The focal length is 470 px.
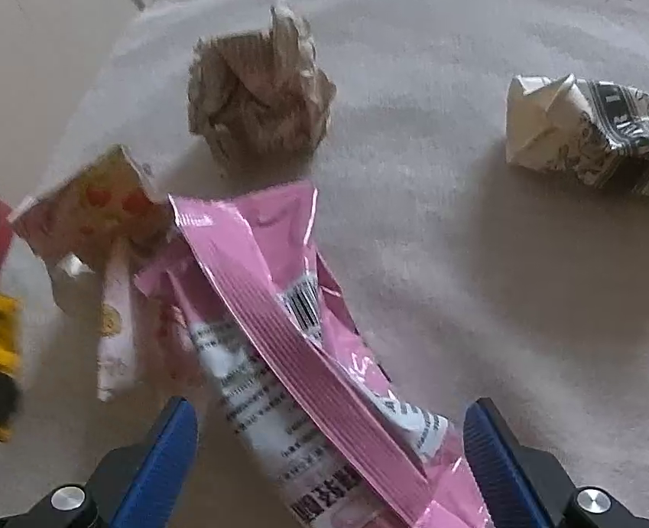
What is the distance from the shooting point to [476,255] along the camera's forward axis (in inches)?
7.34

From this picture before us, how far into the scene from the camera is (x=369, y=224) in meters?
0.208

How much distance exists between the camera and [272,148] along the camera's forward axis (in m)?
0.225

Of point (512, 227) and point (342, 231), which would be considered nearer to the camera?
point (512, 227)

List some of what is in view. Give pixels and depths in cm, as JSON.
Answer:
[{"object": "crushed printed carton", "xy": [616, 140], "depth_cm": 15.0}, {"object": "crumpled brown paper ball", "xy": [261, 94], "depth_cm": 19.7}, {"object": "glossy pink ribbed packet", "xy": [314, 377], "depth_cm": 12.5}]

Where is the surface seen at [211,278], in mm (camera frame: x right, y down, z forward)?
(-35, 4, 142)

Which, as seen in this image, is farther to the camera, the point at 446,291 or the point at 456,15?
the point at 456,15

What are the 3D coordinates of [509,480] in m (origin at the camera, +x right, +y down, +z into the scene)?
(0.038, 0.044, 0.084)

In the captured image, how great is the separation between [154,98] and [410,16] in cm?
18.0

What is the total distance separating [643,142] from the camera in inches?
5.72

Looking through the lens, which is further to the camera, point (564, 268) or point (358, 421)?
point (564, 268)

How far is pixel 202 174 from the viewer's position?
0.832 feet

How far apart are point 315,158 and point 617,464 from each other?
0.635 feet

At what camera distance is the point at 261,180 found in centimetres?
23.8

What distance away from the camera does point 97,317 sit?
23.4 centimetres

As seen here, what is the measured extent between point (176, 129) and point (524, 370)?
0.782ft

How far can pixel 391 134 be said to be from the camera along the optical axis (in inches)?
8.90
